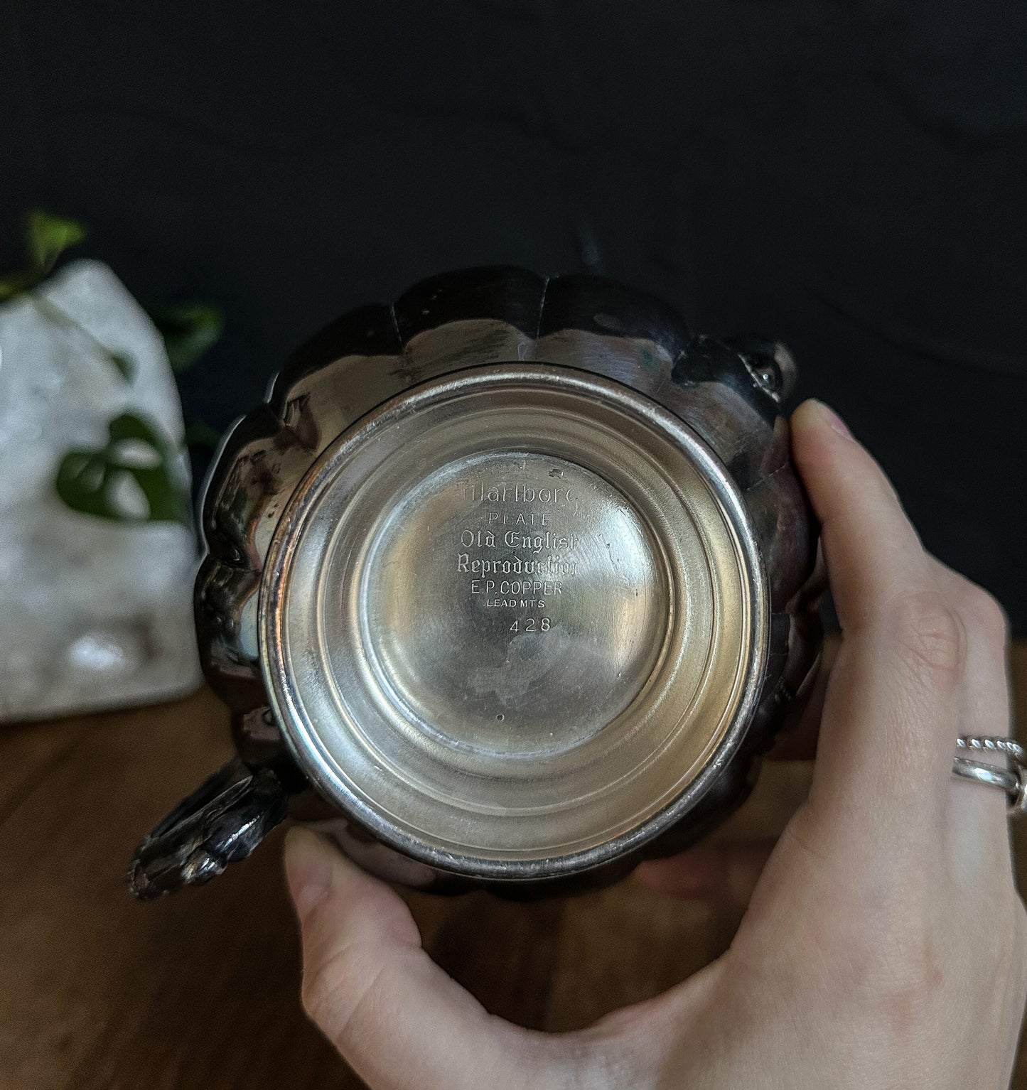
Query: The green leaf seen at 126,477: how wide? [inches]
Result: 1.5 in
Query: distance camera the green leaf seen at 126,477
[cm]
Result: 44.2 cm
